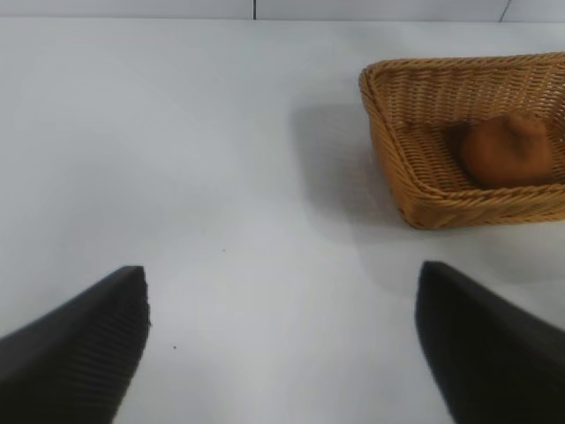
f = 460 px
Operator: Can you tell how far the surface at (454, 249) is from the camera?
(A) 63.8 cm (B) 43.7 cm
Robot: B
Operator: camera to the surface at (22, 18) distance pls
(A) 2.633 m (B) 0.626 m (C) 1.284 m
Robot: B
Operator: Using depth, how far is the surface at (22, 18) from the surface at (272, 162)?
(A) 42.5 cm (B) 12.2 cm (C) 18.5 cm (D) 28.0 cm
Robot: A
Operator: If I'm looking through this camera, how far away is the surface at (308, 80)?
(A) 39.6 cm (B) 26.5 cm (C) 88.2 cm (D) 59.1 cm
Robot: D
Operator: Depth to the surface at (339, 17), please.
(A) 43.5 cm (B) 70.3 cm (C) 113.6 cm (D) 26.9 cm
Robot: B
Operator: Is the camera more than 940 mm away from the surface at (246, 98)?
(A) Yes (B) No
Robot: B
